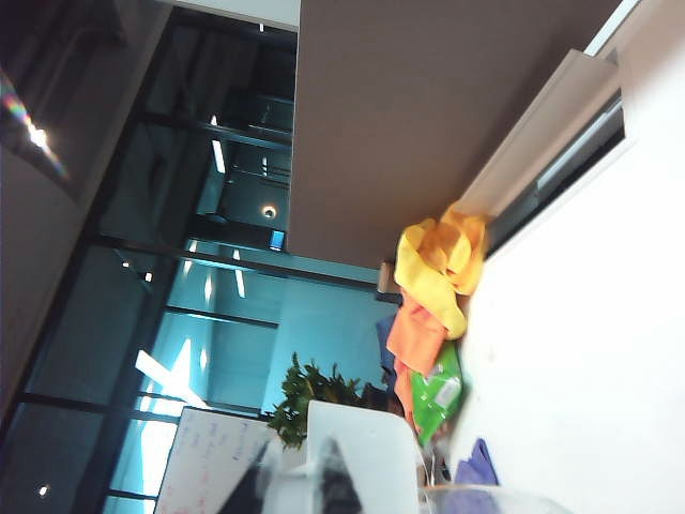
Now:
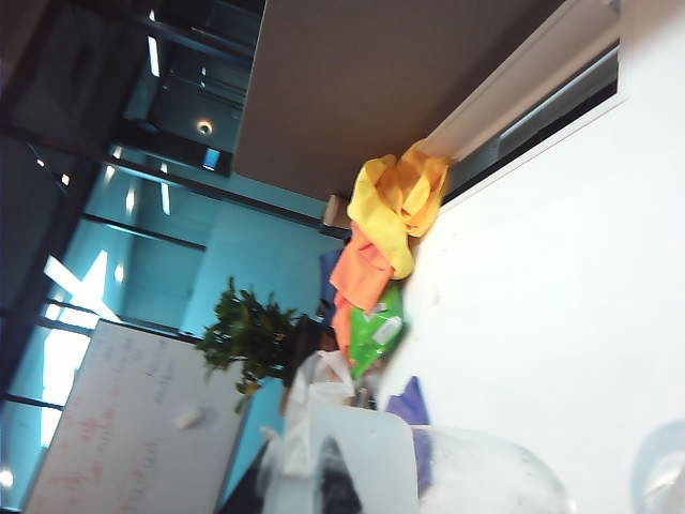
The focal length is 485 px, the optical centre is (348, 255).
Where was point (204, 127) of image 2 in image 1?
[269, 212]
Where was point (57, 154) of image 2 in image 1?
[140, 255]
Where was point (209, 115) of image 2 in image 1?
[272, 200]
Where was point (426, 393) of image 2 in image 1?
[493, 456]
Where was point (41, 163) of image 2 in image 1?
[126, 265]
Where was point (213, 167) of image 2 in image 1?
[279, 247]
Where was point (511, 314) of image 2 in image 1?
[561, 365]
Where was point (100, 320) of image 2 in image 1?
[184, 407]
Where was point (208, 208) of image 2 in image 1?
[277, 287]
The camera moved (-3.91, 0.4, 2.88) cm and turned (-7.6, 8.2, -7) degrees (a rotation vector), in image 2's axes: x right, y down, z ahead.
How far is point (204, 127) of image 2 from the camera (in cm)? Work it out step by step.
In image 1: (269, 212)
Lens distortion: small
Without the rotation = (269, 212) rotated by (7.6, -8.2, 7) degrees = (203, 129)
Parallax in y = 129 - 127 = 2 px, too small to triangulate
Estimated depth: about 460.1 cm
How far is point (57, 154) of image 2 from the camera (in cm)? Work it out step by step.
In image 1: (140, 255)
Lens distortion: small
Without the rotation = (140, 255) rotated by (7.6, -8.2, 7) degrees = (54, 156)
Parallax in x = 54 - 57 = -3 px, too small to triangulate
Estimated depth: about 387.2 cm
